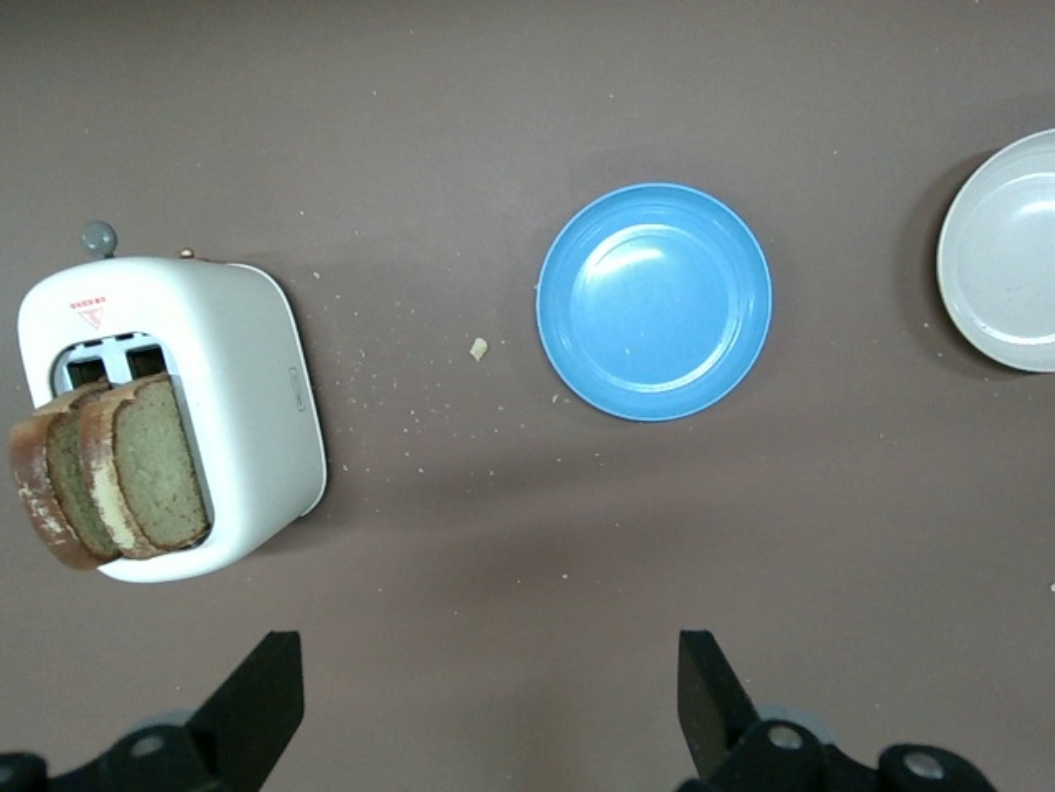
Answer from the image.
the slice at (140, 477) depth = 37.7cm
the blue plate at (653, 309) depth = 55.4cm
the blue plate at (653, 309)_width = 19.7cm
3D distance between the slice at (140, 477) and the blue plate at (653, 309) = 40.2cm
